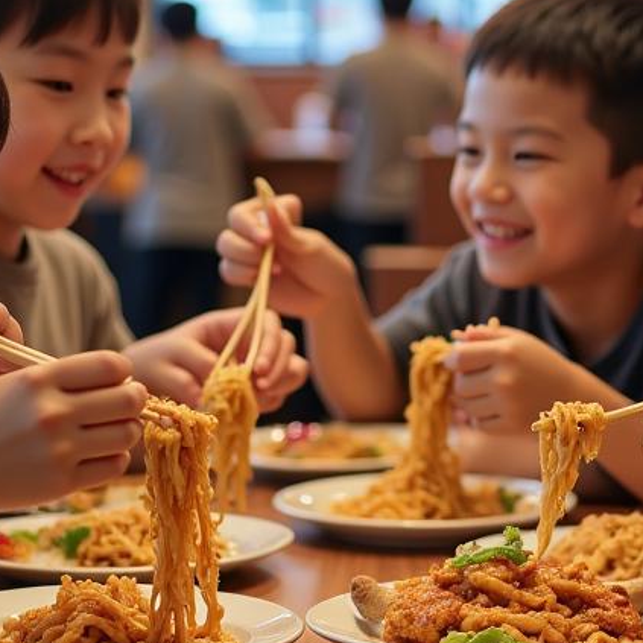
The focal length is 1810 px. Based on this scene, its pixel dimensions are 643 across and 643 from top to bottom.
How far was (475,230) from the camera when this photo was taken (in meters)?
2.49

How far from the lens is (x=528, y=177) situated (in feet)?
7.94

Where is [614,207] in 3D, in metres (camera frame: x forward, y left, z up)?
(2.44, -0.40, 0.16)

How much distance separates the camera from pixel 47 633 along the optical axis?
56.7 inches

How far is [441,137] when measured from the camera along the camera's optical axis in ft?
28.3

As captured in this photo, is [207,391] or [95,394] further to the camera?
[207,391]

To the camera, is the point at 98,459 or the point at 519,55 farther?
the point at 519,55

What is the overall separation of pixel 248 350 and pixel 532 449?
0.36 m

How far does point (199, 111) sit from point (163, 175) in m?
0.37

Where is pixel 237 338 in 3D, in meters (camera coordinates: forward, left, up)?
(2.17, 0.10, -0.02)

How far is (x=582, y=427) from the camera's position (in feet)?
5.43

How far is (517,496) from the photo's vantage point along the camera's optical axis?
2.09 meters

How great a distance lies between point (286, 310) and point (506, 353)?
64 centimetres

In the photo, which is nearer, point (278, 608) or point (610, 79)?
point (278, 608)

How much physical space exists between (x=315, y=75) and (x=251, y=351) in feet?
31.3

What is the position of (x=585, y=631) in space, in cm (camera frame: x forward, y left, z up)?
(144, -21, -25)

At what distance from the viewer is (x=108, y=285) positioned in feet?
9.01

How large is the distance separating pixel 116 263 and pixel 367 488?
24.4 feet

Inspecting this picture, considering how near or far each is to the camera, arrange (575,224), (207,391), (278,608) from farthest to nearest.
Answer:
1. (575,224)
2. (207,391)
3. (278,608)

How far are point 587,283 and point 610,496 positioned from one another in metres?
0.43

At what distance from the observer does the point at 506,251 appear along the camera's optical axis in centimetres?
245

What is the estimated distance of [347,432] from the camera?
246cm

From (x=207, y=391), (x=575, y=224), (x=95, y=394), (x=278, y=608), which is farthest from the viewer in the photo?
(x=575, y=224)
